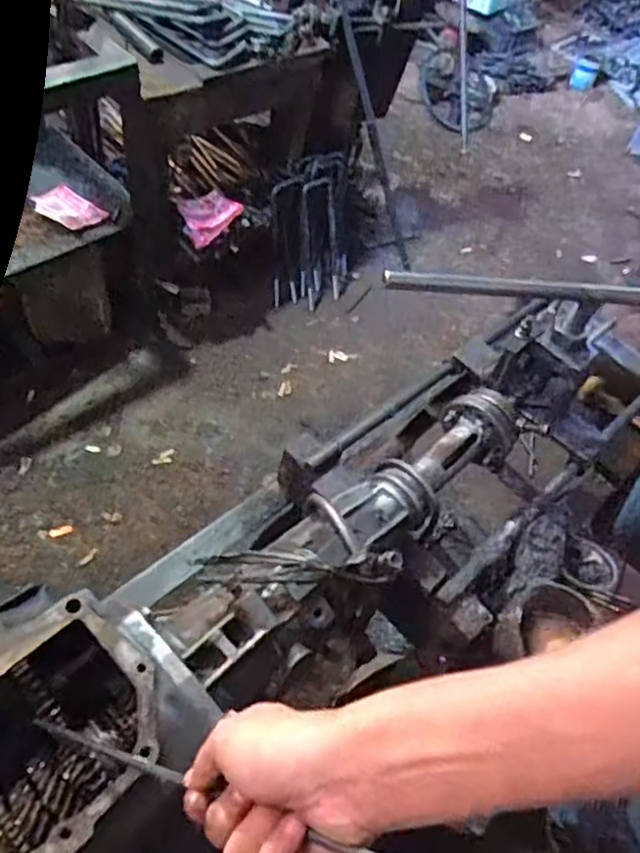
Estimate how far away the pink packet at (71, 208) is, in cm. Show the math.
Edge pixels: (32, 200), (110, 218)
True size: about 18.9 cm
Apparent size = sqrt((110 - 32)^2 + (218 - 200)^2) = 80 px
Focal length: about 650 px
Distance from the camera = focal length * true size / apparent size = 650 * 18.9 / 80 = 153.6 cm
